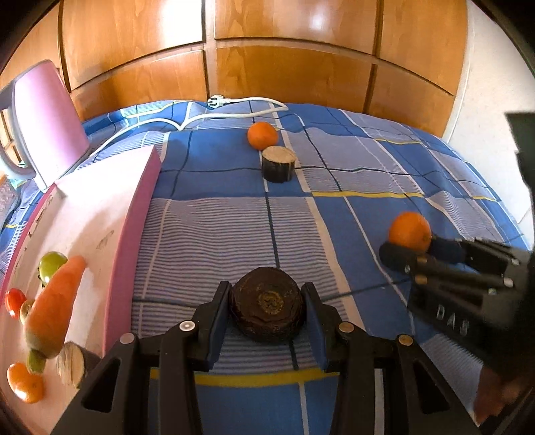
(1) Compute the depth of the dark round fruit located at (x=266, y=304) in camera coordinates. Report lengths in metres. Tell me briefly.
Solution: In camera coordinates, the dark round fruit located at (x=266, y=304) has a depth of 0.098 metres.
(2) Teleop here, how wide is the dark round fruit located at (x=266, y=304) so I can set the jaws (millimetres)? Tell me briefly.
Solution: The dark round fruit located at (x=266, y=304) is roughly 37 millimetres across.
